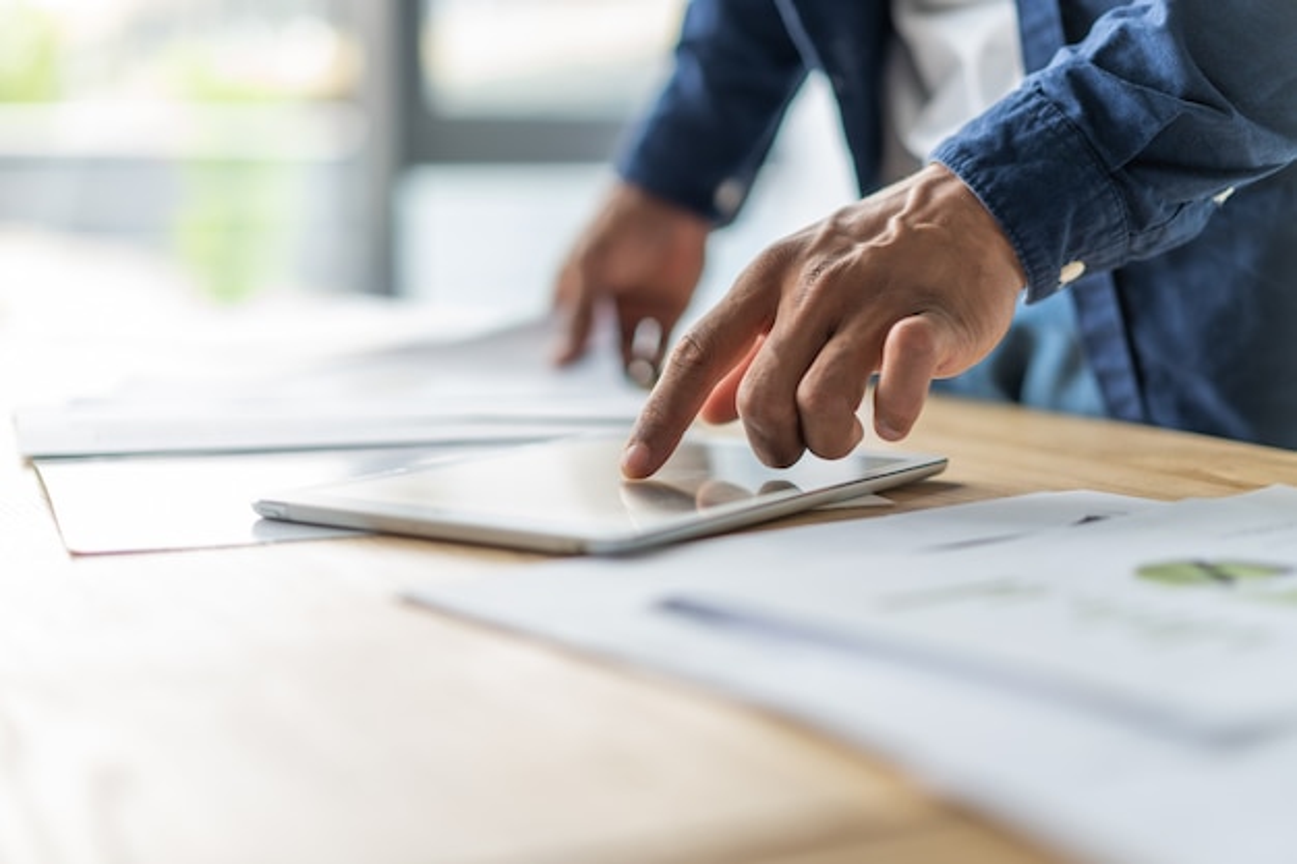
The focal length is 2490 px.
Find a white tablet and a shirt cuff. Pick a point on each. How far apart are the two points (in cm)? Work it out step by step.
White tablet: at (591, 496), depth ≈ 89.6 cm
Shirt cuff: at (1043, 189), depth ≈ 97.5 cm
Gap across the image ≈ 21.1 cm
Depth gap = 97.5 - 89.6 = 7.9 cm
Distance = sqrt(gap across the image^2 + depth gap^2) = sqrt(21.1^2 + 7.9^2) = 22.5 cm
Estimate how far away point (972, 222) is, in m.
0.965
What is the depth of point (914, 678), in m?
0.687
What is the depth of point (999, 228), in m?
0.971
